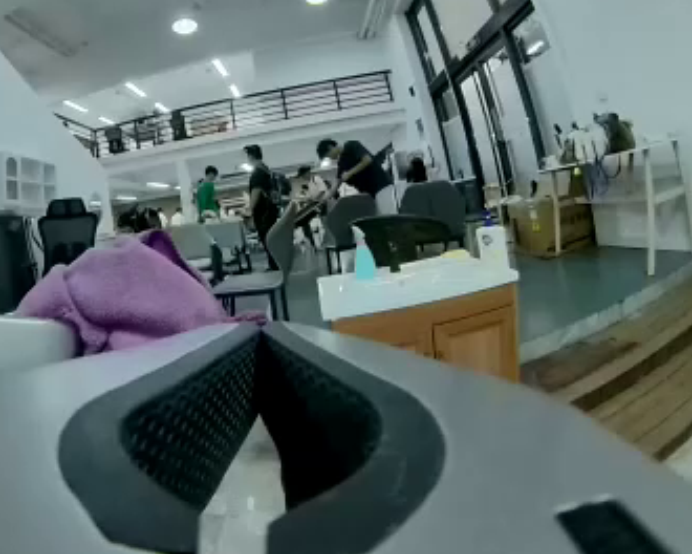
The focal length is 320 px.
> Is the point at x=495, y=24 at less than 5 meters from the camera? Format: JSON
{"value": true}
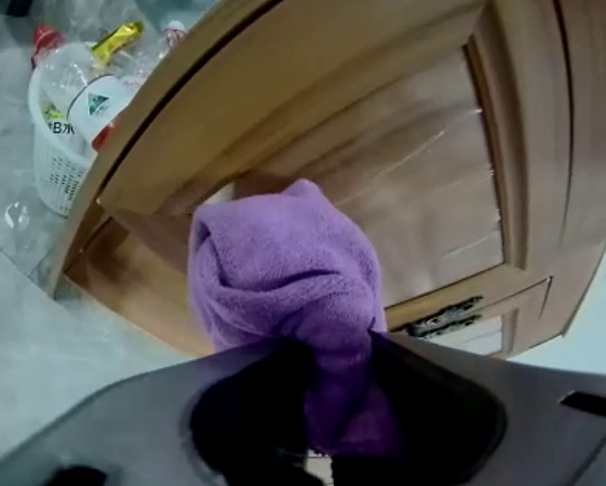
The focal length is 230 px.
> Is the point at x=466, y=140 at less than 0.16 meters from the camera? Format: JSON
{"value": true}
